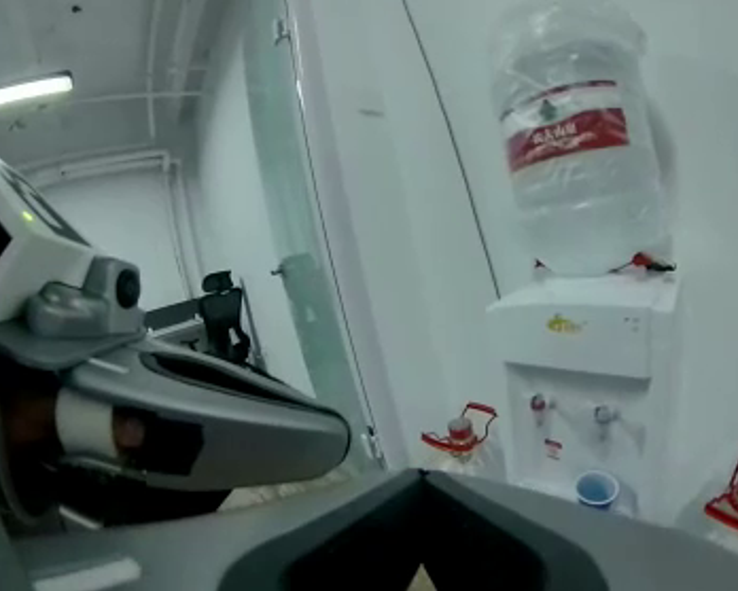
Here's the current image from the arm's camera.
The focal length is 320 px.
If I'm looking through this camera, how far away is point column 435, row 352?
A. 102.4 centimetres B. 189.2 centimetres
A. 102.4 centimetres
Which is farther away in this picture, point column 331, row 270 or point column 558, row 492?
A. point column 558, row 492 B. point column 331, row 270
B. point column 331, row 270
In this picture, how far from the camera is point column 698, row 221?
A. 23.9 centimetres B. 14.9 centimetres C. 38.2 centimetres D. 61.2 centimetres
C. 38.2 centimetres
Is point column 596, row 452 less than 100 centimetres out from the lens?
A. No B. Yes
B. Yes
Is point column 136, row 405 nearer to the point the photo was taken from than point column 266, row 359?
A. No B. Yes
B. Yes
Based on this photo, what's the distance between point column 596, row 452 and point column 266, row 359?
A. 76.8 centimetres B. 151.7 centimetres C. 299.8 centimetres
C. 299.8 centimetres
